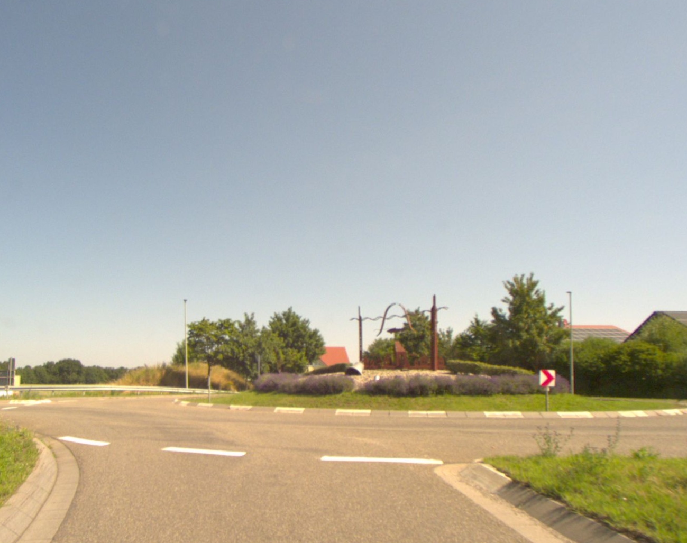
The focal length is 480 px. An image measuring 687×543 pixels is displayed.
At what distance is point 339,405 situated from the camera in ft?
55.6

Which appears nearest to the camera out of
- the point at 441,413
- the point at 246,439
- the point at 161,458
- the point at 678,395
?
the point at 161,458

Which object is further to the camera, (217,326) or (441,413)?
(217,326)

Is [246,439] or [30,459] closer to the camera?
[30,459]

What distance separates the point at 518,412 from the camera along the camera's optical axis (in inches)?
645

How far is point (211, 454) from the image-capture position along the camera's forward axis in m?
7.93

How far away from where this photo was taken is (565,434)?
11.4 metres

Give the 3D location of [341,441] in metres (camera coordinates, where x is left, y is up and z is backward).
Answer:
(0.04, -3.43, -9.54)

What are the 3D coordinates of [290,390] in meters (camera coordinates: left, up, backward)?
(2.27, -4.87, -19.52)

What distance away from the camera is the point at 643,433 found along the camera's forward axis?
39.8 ft

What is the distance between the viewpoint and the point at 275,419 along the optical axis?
1374cm

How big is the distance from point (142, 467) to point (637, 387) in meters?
43.7

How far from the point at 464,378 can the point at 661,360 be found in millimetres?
30123

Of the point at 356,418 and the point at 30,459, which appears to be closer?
the point at 30,459

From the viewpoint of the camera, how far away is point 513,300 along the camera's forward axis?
154ft

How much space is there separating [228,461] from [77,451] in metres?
3.34

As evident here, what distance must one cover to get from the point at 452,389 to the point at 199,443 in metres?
10.9

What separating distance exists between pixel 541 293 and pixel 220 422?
129 feet

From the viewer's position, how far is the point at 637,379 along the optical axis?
41.8 metres

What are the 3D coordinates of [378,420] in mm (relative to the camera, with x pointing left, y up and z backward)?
(-963, -4187, -13623)

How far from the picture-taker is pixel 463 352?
55533 mm

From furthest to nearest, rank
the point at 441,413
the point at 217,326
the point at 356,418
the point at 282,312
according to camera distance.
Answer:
1. the point at 282,312
2. the point at 217,326
3. the point at 441,413
4. the point at 356,418

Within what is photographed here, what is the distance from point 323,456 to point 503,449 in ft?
11.0
